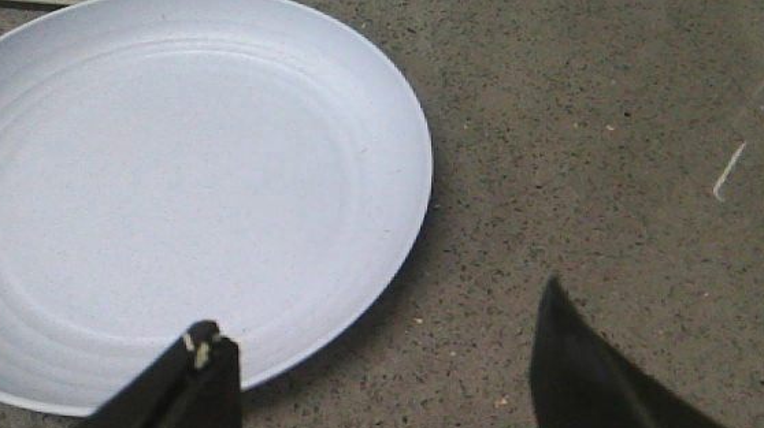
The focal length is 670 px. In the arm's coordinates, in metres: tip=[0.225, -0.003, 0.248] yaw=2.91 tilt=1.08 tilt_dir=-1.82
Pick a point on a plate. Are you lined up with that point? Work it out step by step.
Plate: at (160, 160)
Spot straight below the gripper: below the picture
Offset right in the picture ≈ -0.100 m
Offset up in the picture ≈ 0.166 m
Picture right, in the arm's axes = (cos(yaw), sin(yaw)) = (cos(2.91), sin(2.91)) = (-0.973, 0.230)
Picture up, in the arm's axes = (-sin(yaw), cos(yaw)) = (-0.230, -0.973)
Move = offset right × picture right + offset up × picture up = -0.100 × (-0.973, 0.230) + 0.166 × (-0.230, -0.973) = (0.059, -0.185) m
Goal = tip + move = (0.225, -0.003) + (0.059, -0.185) = (0.284, -0.188) m
Distance to move = √(0.059² + (-0.185)²) = 0.194 m
Lined up (within 0.02 m)? 0.194 ≥ 0.02, so no
